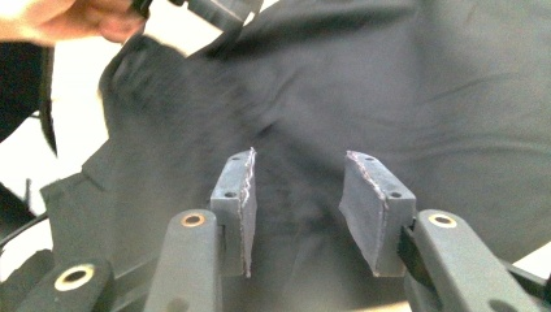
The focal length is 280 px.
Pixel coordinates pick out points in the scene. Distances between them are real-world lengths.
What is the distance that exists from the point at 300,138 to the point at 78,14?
0.668 ft

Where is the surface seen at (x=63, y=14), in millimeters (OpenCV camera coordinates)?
(-166, -110, 220)

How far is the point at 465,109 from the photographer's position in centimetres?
19.1

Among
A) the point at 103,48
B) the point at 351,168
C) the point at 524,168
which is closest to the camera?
the point at 351,168

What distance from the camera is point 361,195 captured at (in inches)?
3.39

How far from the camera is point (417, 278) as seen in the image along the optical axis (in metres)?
0.06

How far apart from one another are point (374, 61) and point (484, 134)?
0.09m

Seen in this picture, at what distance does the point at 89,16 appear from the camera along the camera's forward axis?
224mm

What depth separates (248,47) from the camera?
25.4 centimetres

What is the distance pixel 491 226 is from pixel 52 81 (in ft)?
1.48

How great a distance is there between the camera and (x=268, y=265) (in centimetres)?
14.5

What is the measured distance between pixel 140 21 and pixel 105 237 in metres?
0.17

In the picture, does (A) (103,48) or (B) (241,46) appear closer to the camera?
(B) (241,46)

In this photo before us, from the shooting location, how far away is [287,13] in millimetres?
255

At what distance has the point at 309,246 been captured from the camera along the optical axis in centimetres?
14.9

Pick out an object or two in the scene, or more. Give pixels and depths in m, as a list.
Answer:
- wrinkled cloth (390, 83): 0.212 m

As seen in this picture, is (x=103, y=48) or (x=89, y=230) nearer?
(x=89, y=230)

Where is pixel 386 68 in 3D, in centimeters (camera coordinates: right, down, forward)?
(8.7, -6.8, 22.0)
